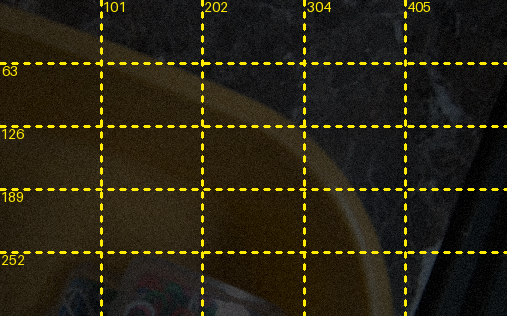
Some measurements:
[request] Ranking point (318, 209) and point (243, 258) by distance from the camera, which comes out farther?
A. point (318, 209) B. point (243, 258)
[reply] B
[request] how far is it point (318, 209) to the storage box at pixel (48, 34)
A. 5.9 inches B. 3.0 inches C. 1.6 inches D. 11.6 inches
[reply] B
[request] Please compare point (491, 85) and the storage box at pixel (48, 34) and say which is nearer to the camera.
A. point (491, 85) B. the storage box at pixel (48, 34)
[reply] B
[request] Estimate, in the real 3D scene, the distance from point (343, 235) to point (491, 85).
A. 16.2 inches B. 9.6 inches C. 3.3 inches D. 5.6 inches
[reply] D
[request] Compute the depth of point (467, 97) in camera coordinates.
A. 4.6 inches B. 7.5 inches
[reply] B
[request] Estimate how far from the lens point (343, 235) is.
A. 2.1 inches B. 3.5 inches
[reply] B
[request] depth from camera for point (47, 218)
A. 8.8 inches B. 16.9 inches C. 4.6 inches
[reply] C
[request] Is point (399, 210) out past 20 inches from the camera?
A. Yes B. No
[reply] B
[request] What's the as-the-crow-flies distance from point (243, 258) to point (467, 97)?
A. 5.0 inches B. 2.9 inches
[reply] A
